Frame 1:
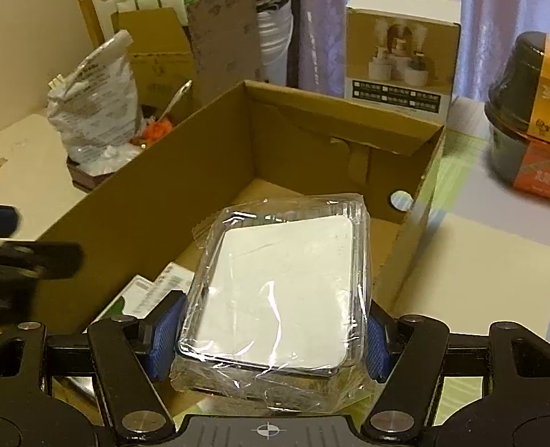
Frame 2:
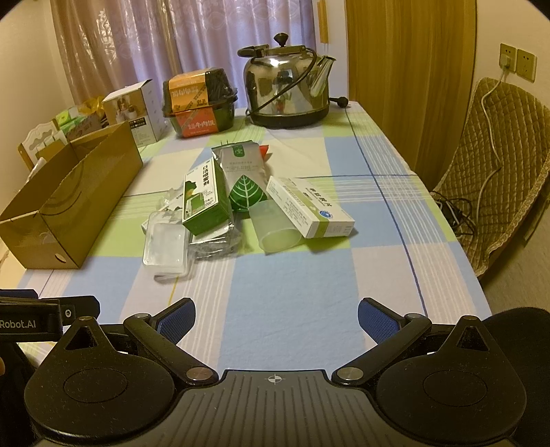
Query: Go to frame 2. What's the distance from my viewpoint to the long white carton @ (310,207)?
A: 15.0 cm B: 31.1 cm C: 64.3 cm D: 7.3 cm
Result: B
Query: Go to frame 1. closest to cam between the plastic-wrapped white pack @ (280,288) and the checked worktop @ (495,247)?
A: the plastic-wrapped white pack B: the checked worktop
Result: A
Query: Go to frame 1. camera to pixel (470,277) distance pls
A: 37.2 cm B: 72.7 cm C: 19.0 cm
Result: A
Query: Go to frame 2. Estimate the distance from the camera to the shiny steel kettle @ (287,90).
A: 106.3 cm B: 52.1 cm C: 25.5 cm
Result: B
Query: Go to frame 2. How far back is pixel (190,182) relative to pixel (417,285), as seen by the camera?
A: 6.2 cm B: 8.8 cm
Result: B
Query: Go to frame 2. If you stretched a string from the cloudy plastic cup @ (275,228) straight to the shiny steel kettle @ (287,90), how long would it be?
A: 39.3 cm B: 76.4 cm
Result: A
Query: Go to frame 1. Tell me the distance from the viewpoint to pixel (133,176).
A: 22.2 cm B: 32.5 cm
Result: B
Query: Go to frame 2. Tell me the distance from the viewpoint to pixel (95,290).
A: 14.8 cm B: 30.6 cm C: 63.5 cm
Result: B
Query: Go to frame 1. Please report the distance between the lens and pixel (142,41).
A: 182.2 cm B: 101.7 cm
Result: B
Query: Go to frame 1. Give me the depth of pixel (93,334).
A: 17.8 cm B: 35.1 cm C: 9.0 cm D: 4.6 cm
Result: C
